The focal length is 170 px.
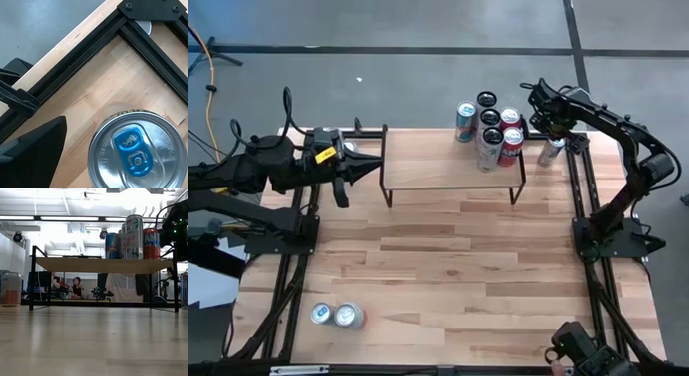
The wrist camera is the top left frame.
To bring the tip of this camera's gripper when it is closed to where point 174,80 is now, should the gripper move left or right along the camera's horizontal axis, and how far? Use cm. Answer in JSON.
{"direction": "right", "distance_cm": 7.2}

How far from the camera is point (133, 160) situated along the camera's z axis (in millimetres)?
88

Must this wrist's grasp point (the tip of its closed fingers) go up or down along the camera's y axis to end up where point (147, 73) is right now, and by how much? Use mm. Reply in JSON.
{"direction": "up", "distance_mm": 45}

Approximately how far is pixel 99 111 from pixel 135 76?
6.4cm

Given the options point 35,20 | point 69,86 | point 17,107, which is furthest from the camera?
point 35,20

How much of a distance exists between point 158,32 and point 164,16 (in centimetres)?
2.4

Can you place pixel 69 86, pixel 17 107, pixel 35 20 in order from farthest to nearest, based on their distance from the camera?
pixel 35 20
pixel 69 86
pixel 17 107

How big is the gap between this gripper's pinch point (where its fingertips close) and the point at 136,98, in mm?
111

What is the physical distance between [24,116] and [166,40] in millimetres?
196

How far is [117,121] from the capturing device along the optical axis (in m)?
0.09

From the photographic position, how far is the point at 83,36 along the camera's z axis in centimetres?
22.0

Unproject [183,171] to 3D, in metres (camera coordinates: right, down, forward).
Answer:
(0.050, 0.043, 0.087)

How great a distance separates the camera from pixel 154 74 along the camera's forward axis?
21.2 cm

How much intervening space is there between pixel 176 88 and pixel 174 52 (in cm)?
5.0

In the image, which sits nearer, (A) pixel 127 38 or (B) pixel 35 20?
(A) pixel 127 38

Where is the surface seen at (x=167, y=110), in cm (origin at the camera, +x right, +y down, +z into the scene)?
(9.6, 2.2, 21.0)

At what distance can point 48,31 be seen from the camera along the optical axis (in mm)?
1075

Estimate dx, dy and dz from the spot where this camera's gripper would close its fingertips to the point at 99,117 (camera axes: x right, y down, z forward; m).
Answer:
(-0.018, 0.012, 0.110)

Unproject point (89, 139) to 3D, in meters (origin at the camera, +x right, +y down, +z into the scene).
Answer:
(-0.005, 0.058, 0.217)

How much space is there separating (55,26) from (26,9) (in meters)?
0.20

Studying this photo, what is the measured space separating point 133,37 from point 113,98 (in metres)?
0.08

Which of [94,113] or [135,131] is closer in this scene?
[135,131]

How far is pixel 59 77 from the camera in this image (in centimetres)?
20.6

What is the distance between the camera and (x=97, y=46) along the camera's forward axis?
0.664 ft

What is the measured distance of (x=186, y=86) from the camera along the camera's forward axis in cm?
19.3

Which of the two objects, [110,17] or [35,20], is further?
[35,20]

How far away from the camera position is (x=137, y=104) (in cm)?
21.3
